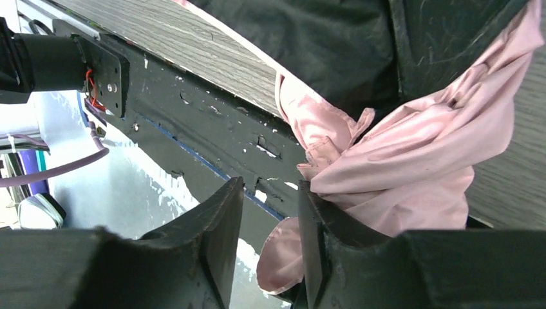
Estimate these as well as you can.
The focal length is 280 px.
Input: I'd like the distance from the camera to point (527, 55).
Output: Approx. 8 cm
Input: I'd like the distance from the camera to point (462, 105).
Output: Approx. 8 cm
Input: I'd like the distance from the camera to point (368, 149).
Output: Approx. 10 cm
